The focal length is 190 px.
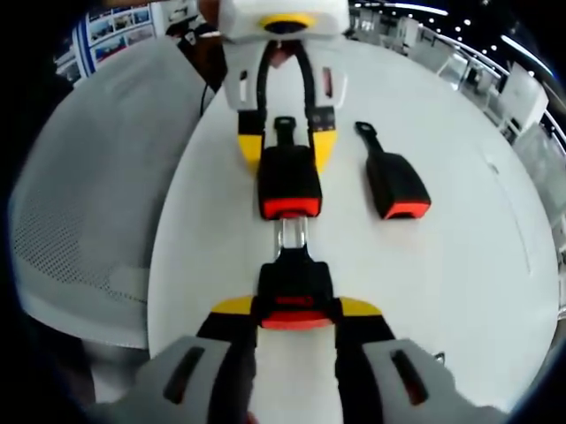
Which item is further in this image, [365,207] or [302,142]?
[302,142]

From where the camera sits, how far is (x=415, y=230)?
0.156 meters

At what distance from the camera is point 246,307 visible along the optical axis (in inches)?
3.50

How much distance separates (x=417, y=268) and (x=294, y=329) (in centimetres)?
12.1

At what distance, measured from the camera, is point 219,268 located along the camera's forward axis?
0.462 ft

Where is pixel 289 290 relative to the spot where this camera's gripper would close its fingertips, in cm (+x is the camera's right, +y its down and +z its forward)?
(-0.4, -1.5, -1.4)

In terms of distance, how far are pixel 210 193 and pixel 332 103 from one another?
0.142 meters

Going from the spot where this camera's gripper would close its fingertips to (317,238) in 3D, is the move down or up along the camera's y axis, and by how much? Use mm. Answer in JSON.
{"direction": "up", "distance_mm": 43}

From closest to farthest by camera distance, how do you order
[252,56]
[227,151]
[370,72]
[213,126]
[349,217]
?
[252,56], [349,217], [227,151], [213,126], [370,72]

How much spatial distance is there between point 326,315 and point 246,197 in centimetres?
12.5

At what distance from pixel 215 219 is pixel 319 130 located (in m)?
0.121

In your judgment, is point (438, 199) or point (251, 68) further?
point (438, 199)

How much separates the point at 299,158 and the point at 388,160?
0.300ft

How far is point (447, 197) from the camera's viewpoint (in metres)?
0.176

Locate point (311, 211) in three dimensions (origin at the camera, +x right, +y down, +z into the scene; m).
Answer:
(0.018, -0.003, 0.147)

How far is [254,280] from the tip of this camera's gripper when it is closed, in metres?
0.035

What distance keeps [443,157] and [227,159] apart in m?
0.323

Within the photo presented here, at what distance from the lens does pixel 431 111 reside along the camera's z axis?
0.992ft

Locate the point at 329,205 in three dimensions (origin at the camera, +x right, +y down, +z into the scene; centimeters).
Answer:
(3.7, -1.0, 16.9)

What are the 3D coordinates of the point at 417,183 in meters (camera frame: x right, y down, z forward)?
(0.122, -0.031, 0.145)

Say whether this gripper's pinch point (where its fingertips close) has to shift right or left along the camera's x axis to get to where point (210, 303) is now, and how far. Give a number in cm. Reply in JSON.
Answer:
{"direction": "left", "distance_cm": 6.6}

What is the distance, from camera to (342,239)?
15.3 cm

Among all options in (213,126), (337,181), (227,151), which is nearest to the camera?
(337,181)

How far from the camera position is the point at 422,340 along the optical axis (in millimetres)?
104

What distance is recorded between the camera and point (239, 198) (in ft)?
0.570

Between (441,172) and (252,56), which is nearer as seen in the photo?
(252,56)

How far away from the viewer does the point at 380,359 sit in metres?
0.047
